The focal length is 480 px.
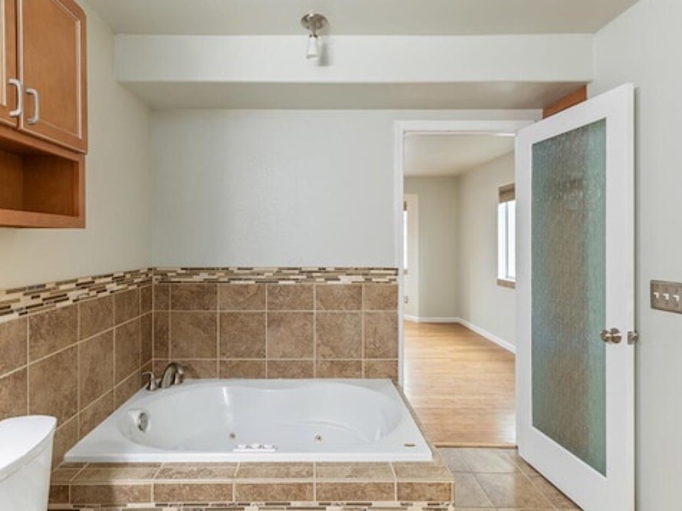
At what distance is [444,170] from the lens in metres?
7.08

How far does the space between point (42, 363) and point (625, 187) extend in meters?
2.47

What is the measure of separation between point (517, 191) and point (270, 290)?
162cm

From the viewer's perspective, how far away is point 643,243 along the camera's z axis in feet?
7.11

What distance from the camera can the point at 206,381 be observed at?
286 centimetres

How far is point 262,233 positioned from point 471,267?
4.95 meters

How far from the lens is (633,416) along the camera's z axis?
2193 millimetres

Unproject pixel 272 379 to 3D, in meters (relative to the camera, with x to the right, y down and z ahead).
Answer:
(-0.43, 0.76, 2.92)

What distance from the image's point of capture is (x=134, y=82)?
242 cm

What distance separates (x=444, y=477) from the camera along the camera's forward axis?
5.79 ft

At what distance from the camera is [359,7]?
2177mm

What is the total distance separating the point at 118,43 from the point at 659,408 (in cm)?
303

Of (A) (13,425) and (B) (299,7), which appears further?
(B) (299,7)

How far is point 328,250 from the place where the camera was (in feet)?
9.77

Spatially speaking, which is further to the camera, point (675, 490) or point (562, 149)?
point (562, 149)

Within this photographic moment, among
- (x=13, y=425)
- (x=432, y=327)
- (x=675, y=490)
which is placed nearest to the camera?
(x=13, y=425)

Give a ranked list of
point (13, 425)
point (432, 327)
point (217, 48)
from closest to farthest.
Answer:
point (13, 425)
point (217, 48)
point (432, 327)

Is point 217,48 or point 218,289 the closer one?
point 217,48

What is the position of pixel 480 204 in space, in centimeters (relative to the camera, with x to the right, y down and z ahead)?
(196, -72, 694)

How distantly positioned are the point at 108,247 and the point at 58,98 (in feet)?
3.28

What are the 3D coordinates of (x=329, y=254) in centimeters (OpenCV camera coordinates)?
(-8, 0, 298)

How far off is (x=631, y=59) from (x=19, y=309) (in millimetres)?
2728

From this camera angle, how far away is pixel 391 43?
8.17 feet
